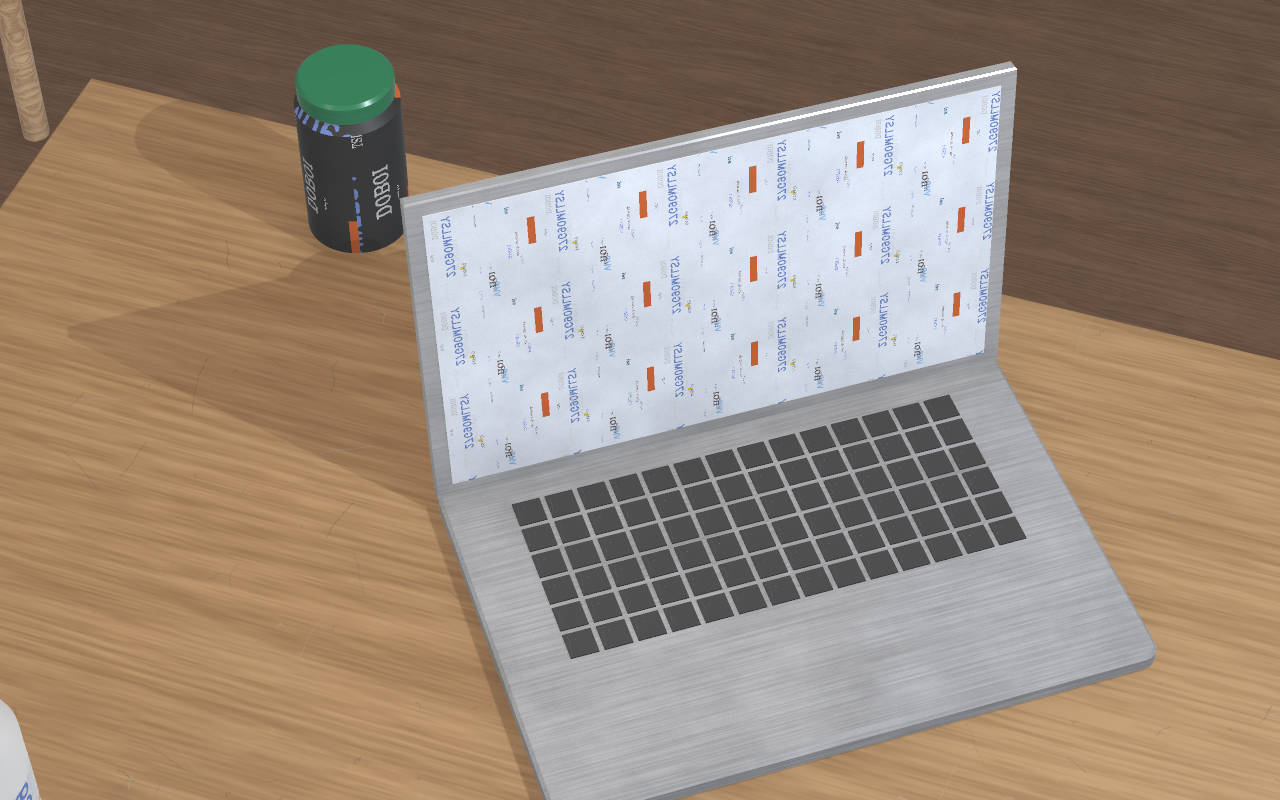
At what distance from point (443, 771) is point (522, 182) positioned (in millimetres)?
308

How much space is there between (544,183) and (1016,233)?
1.433 m

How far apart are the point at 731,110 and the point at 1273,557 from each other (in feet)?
4.781

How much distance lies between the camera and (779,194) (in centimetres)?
144.5

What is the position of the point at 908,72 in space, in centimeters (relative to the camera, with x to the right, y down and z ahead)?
(29.0, -35.3, 291.8)

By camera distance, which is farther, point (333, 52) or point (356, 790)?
point (333, 52)

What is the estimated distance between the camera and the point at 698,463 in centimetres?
152.5

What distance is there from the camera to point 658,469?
152.2 cm

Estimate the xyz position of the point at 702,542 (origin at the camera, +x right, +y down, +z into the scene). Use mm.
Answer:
(34, 78, 1489)

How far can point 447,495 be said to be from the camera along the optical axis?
1510 mm

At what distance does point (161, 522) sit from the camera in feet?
4.964

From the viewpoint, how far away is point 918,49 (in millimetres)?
2943

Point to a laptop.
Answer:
(752, 445)

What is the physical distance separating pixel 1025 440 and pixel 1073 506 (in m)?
0.053

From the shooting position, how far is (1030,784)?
1.399 m

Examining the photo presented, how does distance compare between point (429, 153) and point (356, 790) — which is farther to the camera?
point (429, 153)

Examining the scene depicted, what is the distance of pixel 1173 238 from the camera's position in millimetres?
2751
